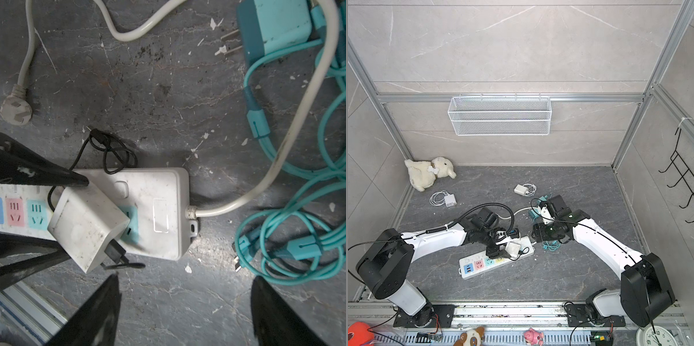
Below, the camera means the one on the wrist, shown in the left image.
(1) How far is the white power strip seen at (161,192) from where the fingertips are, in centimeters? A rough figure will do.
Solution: About 9cm from the white power strip seen at (161,192).
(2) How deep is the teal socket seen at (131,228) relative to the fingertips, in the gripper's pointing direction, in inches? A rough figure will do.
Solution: Around 3in to go.
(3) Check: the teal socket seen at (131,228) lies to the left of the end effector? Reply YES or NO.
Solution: YES.
